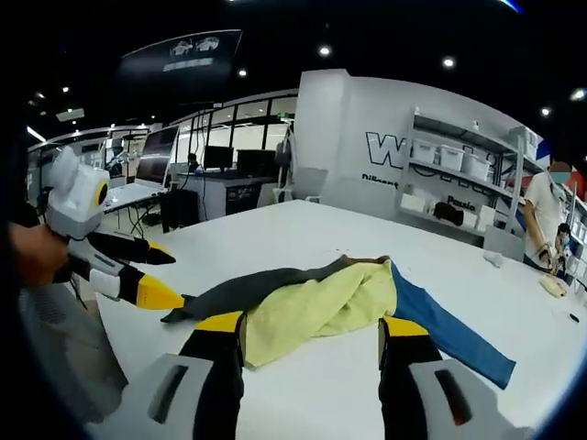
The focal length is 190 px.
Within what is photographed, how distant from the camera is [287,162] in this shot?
8.418ft

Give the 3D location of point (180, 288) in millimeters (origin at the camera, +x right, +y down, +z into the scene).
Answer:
(-239, 113, 308)

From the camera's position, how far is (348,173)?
2.64 m

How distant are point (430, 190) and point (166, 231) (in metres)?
2.79

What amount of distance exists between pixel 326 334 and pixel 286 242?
0.35 m

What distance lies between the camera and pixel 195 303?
257 mm

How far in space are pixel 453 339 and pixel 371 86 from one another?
305.9cm

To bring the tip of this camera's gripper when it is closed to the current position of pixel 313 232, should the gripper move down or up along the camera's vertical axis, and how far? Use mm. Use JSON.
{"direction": "up", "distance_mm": 46}

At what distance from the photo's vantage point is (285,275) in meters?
0.36

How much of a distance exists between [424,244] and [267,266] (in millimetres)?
664

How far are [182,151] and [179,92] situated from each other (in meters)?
2.13

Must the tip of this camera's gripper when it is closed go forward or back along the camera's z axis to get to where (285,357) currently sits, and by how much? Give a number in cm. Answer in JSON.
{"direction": "forward", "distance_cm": 9.2}

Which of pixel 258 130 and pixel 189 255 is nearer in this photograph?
pixel 189 255

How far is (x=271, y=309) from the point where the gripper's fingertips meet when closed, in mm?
167

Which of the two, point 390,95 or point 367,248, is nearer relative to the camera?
point 367,248

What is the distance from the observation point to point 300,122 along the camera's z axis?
8.211 ft

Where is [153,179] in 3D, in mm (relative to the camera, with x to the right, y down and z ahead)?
(-548, -185, 531)

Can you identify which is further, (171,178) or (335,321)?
(171,178)

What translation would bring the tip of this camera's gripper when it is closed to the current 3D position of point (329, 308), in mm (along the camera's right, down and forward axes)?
(29, 70, 164)

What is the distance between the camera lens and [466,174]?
142.8 cm

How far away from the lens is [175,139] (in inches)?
20.09

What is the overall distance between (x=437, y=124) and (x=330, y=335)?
240.9 cm

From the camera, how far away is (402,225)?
968mm

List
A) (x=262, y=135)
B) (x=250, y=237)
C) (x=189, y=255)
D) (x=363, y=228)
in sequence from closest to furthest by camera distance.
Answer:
(x=189, y=255)
(x=250, y=237)
(x=363, y=228)
(x=262, y=135)

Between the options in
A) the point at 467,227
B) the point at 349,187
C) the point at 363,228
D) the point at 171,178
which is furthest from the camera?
the point at 171,178

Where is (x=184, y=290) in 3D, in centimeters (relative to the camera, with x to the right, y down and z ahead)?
(-22.8, 11.5, 30.8)

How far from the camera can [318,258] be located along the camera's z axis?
1.685 ft
